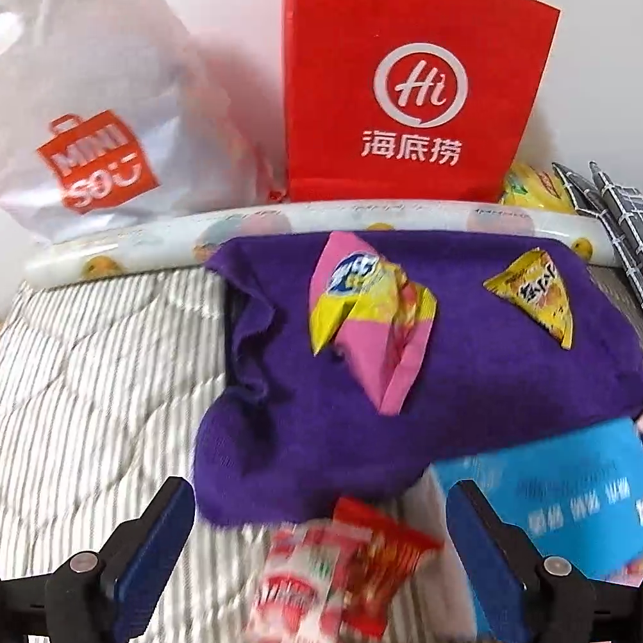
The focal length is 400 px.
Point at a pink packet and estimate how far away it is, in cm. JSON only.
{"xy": [370, 315], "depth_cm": 22.9}
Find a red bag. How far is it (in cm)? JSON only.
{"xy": [408, 86], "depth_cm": 26.5}
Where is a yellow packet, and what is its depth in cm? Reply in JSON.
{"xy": [534, 292], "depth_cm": 29.0}
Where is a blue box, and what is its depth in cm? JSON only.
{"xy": [564, 502], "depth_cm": 16.6}
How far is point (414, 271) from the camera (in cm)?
33.3
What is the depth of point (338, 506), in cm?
18.7
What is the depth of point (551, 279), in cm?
28.0
